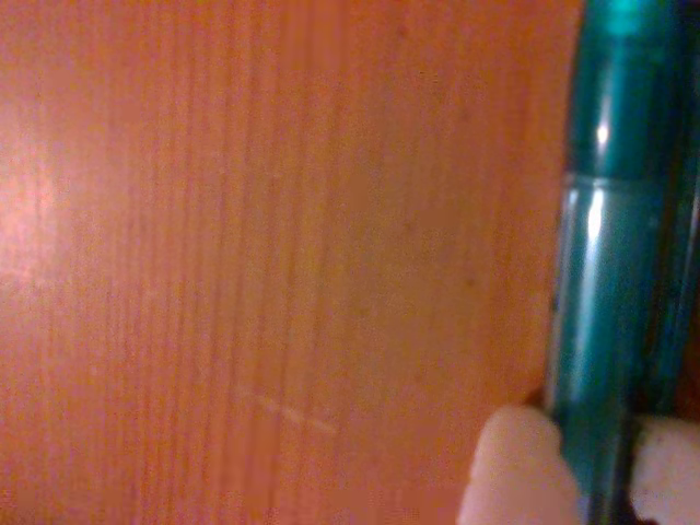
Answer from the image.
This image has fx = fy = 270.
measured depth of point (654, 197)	2 inches.
